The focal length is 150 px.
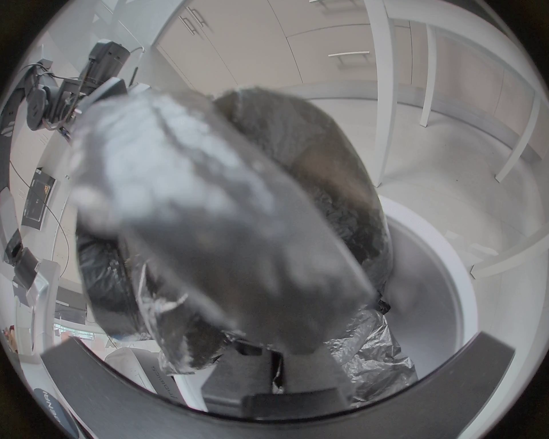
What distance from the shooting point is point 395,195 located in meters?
0.298

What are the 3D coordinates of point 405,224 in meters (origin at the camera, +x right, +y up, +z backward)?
(0.077, -0.003, -0.070)

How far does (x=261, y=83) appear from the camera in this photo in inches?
23.47

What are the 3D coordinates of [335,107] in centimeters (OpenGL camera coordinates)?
(26.9, 49.2, -52.9)

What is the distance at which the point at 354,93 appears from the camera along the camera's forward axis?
0.496 metres

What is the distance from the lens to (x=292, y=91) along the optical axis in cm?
61.1

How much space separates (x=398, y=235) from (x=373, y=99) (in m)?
0.768

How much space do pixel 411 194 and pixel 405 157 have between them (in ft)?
0.440

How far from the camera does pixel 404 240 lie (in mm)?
75

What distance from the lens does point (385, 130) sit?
0.636 feet

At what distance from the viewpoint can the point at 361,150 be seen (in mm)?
390

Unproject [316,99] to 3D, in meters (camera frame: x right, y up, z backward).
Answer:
(0.212, 0.619, -0.619)

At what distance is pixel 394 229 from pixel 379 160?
0.263 meters

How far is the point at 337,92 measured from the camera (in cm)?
53.0

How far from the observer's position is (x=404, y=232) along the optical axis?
7.3 cm
